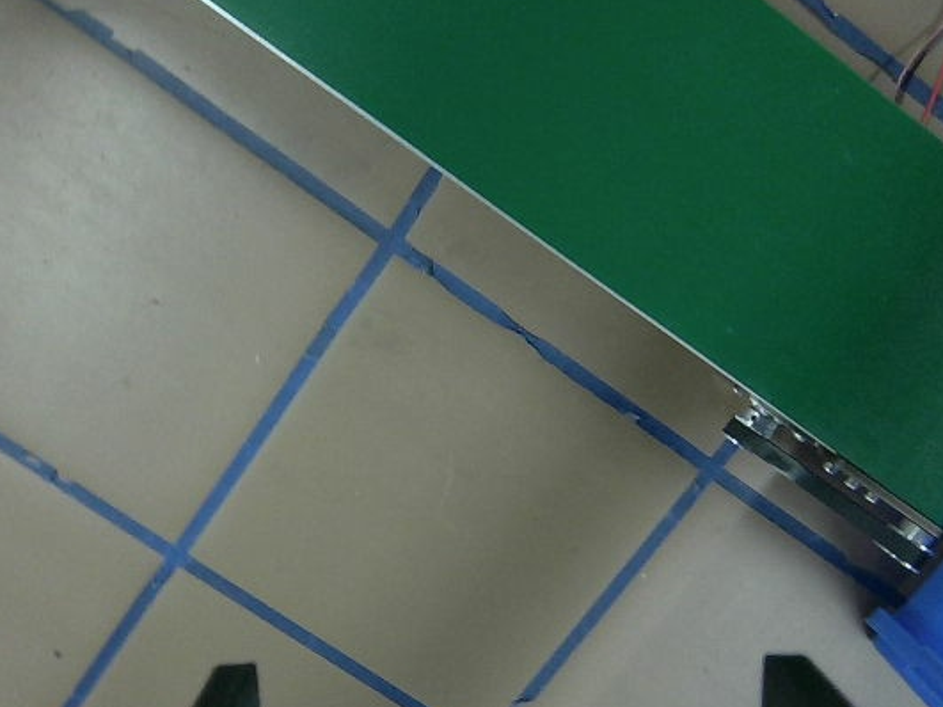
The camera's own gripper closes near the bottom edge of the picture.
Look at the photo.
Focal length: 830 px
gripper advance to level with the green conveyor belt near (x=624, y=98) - 256 millimetres
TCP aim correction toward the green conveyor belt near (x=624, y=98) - Right: 74 millimetres, up: 165 millimetres
